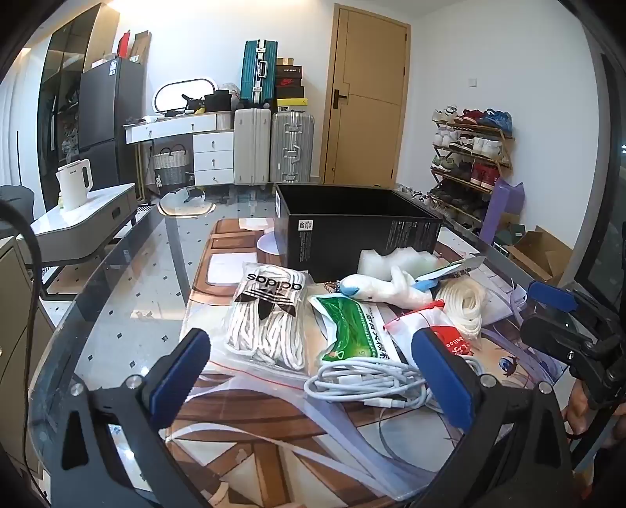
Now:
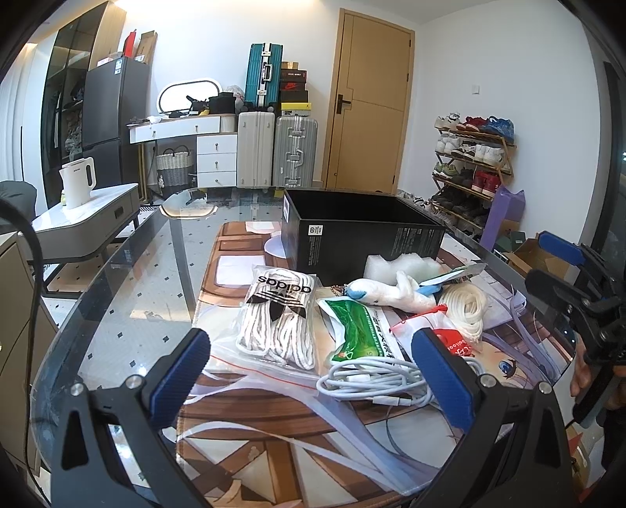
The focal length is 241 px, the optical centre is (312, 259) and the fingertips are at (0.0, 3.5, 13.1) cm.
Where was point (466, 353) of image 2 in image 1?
[464, 351]
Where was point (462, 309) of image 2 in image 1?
[460, 305]
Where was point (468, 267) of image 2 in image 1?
[466, 261]
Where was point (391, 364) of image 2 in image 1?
[383, 365]
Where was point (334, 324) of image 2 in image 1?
[326, 322]
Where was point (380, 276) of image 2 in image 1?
[374, 271]
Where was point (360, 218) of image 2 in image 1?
[354, 212]
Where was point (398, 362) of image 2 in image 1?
[390, 363]
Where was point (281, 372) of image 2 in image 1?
[269, 372]
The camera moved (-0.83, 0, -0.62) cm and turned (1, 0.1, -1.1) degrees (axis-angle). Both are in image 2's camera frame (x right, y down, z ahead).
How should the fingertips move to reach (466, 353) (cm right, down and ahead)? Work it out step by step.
Same point in image 1: (464, 351)
Lens distortion: too large to triangulate
Estimated depth ≈ 14.7 cm
Right of the camera ≈ 11.9 cm
Down from the camera ≈ 7.2 cm
From the fingertips = (right, down, depth) - fingertips = (11.9, 7.2, 14.7) - (0.0, 3.5, 13.1) = (11.9, 3.7, 1.6) cm
Between the fingers? no
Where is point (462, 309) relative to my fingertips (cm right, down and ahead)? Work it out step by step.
Same point in image 1: (460, 305)
Lens distortion: too large to triangulate
Estimated depth ≈ 20.2 cm
Right of the camera ≈ 14.9 cm
Down from the camera ≈ 5.0 cm
From the fingertips = (right, down, depth) - fingertips = (14.9, 5.0, 20.2) - (0.0, 3.5, 13.1) = (14.9, 1.5, 7.1) cm
Between the fingers? no
